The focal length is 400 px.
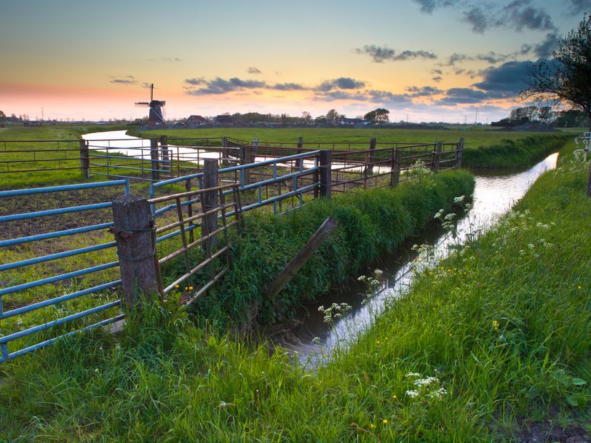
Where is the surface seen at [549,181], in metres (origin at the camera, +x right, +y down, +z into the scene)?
(9.08, -1.43, 14.23)

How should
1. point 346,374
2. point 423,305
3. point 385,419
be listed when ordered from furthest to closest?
point 423,305, point 346,374, point 385,419

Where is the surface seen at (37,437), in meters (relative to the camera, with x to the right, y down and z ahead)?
(-1.69, 1.42, 2.61)

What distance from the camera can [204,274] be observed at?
5.16 metres

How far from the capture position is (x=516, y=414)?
295cm

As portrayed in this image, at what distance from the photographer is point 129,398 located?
291 cm

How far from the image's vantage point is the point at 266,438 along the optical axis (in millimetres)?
2543

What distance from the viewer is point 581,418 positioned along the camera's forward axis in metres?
2.83

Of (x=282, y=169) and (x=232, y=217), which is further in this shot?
(x=282, y=169)

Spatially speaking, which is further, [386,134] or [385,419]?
[386,134]

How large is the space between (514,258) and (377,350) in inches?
117

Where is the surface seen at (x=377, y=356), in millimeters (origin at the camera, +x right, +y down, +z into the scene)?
(744, 1229, 3621)

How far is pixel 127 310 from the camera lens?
12.6ft

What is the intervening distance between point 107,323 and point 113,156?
1433cm

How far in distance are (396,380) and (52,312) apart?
3.28m

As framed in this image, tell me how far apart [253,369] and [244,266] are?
7.56 feet

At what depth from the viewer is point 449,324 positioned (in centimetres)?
388

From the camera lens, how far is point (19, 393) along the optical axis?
9.84ft

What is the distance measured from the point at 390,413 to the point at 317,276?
12.7 ft

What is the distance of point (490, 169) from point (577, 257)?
2370 cm

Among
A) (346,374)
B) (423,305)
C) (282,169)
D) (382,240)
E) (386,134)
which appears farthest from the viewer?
(386,134)

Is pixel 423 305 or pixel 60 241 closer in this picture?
pixel 423 305

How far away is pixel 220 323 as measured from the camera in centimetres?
479
